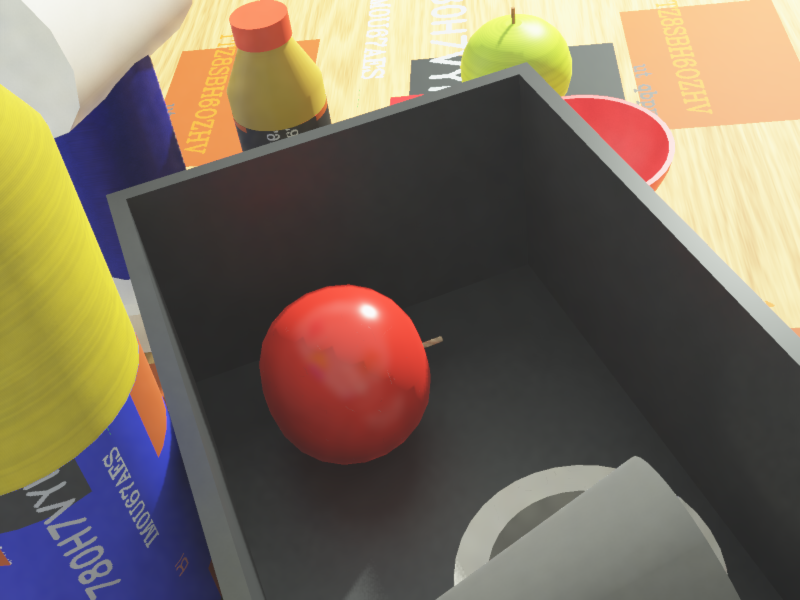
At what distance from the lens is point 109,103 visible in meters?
0.469

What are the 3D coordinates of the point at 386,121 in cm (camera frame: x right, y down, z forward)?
(-0.6, -8.0, 46.6)

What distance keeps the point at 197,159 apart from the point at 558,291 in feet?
0.889

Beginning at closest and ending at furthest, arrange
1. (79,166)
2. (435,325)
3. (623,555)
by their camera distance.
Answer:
(623,555) < (79,166) < (435,325)

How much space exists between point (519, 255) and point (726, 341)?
18.9 centimetres

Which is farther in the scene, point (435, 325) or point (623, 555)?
point (435, 325)

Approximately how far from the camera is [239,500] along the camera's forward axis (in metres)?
0.465

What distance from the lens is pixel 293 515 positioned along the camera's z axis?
45.6cm

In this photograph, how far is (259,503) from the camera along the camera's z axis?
0.463 m

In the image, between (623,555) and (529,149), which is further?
(529,149)

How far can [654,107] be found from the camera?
65.2 cm

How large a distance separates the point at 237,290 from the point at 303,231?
0.141 feet

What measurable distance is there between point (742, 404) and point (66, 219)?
0.244m

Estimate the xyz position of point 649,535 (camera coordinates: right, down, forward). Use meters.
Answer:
(0.074, 0.070, 0.310)

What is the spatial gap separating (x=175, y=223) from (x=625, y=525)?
0.243 metres

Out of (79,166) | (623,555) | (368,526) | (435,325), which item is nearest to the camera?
(623,555)

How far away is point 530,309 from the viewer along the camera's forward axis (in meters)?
0.531

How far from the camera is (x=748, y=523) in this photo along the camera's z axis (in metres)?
0.406

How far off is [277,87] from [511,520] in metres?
0.252

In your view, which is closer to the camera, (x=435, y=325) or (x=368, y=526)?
(x=368, y=526)

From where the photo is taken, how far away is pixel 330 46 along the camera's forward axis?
75.6cm

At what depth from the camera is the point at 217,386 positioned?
518mm

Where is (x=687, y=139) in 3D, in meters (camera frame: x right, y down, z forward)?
(0.173, -0.096, 0.624)
